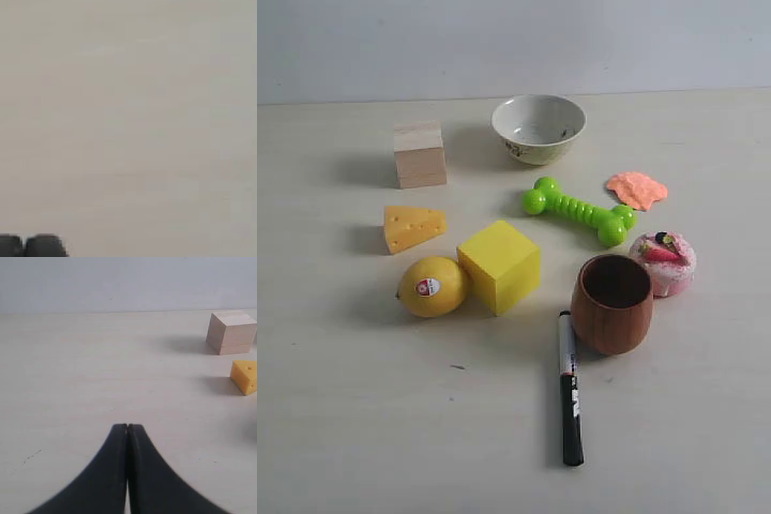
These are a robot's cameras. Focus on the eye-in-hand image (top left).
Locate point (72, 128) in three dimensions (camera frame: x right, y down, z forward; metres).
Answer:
(-0.040, 0.000, 0.471)

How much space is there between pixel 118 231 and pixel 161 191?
0.044 meters

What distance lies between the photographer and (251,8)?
0.631 meters

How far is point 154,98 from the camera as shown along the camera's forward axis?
503 mm

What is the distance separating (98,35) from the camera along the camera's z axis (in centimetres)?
59.1

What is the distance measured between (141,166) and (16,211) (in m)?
0.089

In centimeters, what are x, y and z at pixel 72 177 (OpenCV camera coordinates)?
(-3.6, 3.2, 42.5)

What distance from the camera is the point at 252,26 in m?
0.598

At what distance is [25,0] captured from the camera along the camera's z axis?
0.658 m

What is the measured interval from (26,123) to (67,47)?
0.396 ft

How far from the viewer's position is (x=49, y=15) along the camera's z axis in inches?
24.81

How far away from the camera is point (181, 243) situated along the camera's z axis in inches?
14.90

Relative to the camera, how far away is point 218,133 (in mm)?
465

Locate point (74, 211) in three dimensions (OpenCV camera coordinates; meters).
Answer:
(-0.033, 0.051, 0.398)

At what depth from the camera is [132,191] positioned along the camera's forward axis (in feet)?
1.357
